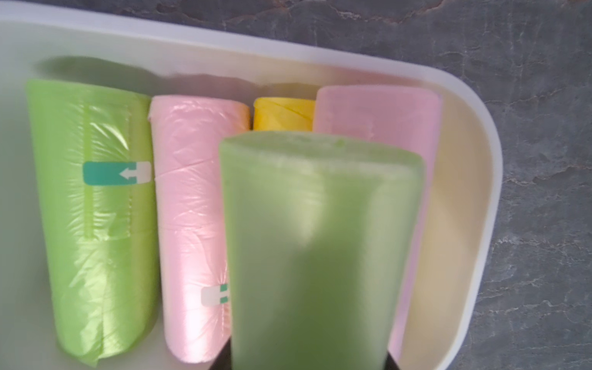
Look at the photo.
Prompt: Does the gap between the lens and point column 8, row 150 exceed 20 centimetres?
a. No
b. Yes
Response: a. No

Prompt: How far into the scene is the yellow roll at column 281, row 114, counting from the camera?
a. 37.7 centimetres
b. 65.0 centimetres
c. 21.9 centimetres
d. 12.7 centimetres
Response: d. 12.7 centimetres

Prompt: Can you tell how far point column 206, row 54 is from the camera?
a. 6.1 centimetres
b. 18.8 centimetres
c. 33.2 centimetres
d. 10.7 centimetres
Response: d. 10.7 centimetres

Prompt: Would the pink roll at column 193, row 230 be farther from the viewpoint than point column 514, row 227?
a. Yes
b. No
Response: b. No

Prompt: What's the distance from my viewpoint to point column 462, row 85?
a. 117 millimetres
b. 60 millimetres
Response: a. 117 millimetres

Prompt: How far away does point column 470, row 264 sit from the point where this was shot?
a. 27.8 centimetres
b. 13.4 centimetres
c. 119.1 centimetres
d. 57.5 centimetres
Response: b. 13.4 centimetres

